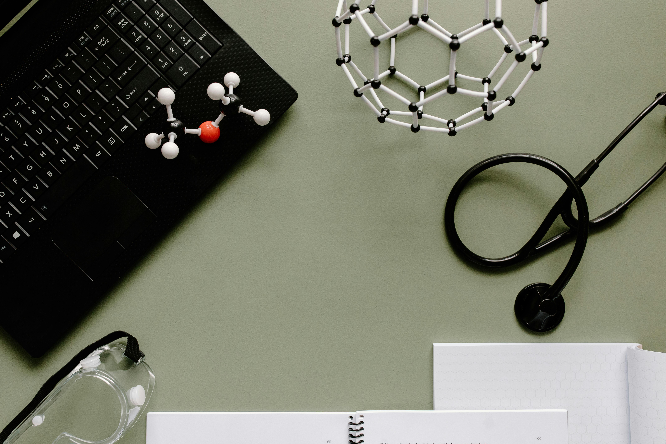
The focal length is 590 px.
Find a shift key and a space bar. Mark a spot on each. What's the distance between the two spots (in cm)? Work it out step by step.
Shift key: pixel (138, 86), depth: about 58.9 cm
Space bar: pixel (64, 188), depth: about 58.7 cm
Difference across the image: about 12.5 cm
Depth difference = 58.9 - 58.7 = 0.2 cm
Total distance = sqrt(difference across the image^2 + depth difference^2) = sqrt(12.5^2 + 0.2^2) = 12.5 cm
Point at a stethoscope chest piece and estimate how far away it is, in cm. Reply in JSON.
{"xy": [539, 308], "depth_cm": 60.8}
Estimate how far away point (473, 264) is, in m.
0.623
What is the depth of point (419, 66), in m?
0.622
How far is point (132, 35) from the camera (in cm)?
58.8
